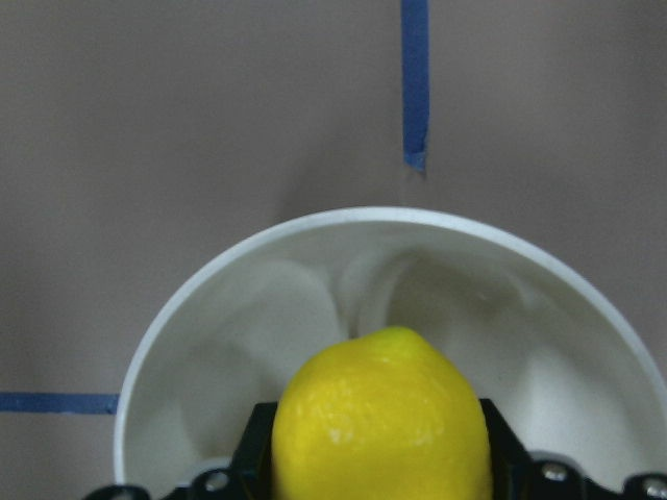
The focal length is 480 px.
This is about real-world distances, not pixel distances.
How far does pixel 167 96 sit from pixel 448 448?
0.537 feet

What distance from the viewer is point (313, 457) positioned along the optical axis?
0.390ft

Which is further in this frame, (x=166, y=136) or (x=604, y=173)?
(x=166, y=136)

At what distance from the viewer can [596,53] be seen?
17.0 centimetres

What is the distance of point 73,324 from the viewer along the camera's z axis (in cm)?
21.6

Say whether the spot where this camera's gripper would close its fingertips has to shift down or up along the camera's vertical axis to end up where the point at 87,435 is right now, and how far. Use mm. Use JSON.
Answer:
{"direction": "down", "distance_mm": 29}

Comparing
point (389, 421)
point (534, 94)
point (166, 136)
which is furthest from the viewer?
point (166, 136)

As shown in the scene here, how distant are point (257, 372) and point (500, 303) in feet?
0.32

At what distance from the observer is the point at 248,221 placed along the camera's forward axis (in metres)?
0.20

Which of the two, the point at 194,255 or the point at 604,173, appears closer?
the point at 604,173

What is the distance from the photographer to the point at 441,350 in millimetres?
194

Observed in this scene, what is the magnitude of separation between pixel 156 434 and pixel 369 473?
0.07 meters

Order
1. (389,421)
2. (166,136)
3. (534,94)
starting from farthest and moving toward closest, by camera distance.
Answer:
(166,136)
(534,94)
(389,421)

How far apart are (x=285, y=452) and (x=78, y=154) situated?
15.4 centimetres

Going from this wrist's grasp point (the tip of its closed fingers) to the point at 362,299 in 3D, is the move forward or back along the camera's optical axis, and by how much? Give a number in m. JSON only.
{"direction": "forward", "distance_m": 0.035}

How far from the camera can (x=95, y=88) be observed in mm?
197

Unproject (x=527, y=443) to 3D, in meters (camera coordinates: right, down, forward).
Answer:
(0.076, 0.076, 0.191)

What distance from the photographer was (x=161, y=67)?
0.631 feet

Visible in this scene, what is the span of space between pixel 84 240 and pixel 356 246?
119 mm

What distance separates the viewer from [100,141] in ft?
0.66

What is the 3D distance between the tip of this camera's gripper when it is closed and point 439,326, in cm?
5.2

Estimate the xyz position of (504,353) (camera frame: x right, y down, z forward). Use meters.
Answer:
(0.067, 0.041, 0.191)

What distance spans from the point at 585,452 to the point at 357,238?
11.4cm

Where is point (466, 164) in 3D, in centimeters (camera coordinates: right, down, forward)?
(4.9, -3.2, 18.2)

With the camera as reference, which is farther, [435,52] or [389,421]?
[435,52]

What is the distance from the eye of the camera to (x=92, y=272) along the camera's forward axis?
0.21 metres

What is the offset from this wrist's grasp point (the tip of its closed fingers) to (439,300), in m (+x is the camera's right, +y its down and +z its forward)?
(0.029, -0.038, 0.031)
